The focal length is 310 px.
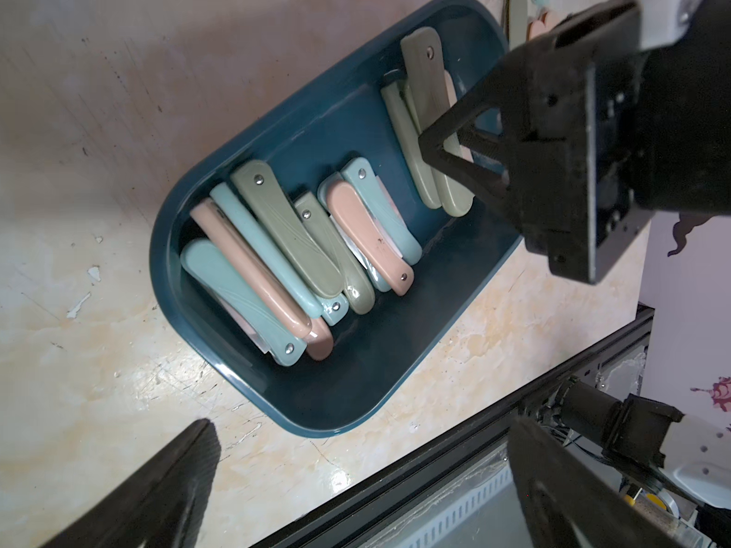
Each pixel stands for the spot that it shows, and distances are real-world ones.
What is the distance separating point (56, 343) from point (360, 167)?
0.645ft

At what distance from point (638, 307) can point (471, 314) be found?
0.537 meters

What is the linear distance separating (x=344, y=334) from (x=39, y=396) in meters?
0.175

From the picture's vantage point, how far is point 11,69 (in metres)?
0.130

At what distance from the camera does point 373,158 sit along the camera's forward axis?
23.0 cm

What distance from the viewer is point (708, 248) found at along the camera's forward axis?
559mm

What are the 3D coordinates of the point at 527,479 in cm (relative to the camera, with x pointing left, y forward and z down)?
(-4.3, 8.6, 5.2)

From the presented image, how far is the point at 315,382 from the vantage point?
0.690 feet

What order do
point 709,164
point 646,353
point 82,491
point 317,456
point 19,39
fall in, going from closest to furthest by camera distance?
point 709,164 → point 19,39 → point 82,491 → point 317,456 → point 646,353

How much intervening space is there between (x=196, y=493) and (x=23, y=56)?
186 millimetres

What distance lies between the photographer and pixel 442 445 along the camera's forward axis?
34.7 centimetres

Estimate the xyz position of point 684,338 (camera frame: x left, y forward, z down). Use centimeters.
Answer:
(-60.6, 60.8, 11.4)

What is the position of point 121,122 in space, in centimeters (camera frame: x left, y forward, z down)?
(12.4, 15.3, -7.2)

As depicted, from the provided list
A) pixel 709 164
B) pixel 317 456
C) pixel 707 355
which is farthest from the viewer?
pixel 707 355

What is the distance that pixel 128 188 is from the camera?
16.0 centimetres

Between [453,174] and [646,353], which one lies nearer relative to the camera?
[453,174]

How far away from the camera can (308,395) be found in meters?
0.198

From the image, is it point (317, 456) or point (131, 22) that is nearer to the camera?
point (131, 22)

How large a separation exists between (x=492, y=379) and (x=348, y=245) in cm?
26.5

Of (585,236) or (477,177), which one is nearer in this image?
(585,236)

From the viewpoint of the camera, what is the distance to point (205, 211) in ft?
0.502

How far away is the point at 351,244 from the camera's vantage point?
0.225 meters

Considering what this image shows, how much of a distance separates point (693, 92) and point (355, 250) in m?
0.173
